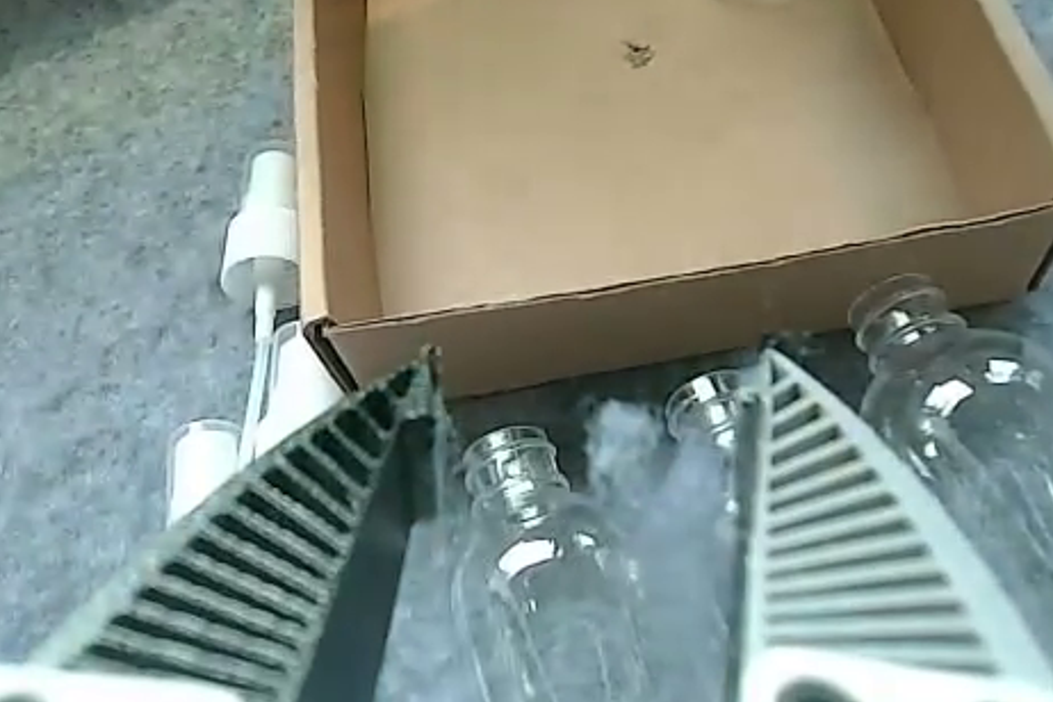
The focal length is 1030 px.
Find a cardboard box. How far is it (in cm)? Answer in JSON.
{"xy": [580, 162], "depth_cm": 26.3}
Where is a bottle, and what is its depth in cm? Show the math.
Pixel: (543, 596)
Opposite edges: (467, 641), (634, 593)
Span in the image = sqrt((634 - 467)^2 + (641 - 593)^2) = 174 px
Actual span: about 3.5 cm
Distance from the camera = focal length * actual span / span in the image = 1030 * 3.5 / 174 = 20.7 cm
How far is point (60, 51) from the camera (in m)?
0.334
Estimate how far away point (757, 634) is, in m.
0.085
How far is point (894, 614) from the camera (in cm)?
8.5
